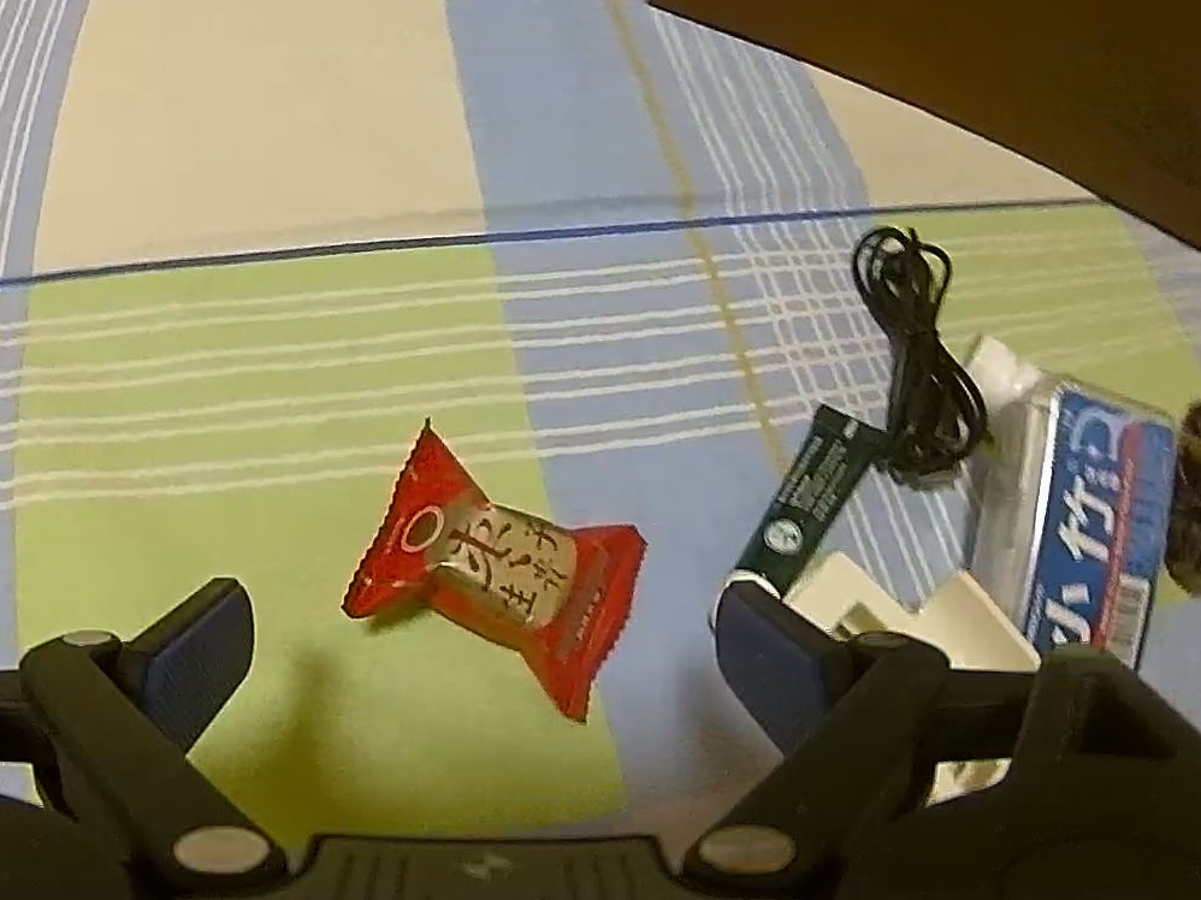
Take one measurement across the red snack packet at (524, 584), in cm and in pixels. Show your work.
Physical size: about 6.4 cm
Endpoints: (383, 518), (623, 631)
Size in pixels = sqrt((623 - 383)^2 + (631 - 518)^2) = 265 px
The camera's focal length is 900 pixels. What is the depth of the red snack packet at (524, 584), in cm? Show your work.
Distance = focal length * physical size / size in pixels = 900 * 6.4 / 265 = 21.7 cm
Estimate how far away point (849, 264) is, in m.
0.29
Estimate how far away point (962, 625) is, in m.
0.20
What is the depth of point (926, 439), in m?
0.24
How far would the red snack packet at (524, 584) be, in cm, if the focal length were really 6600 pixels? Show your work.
Distance = focal length * physical size / size in pixels = 6600 * 6.4 / 265 = 159.4 cm
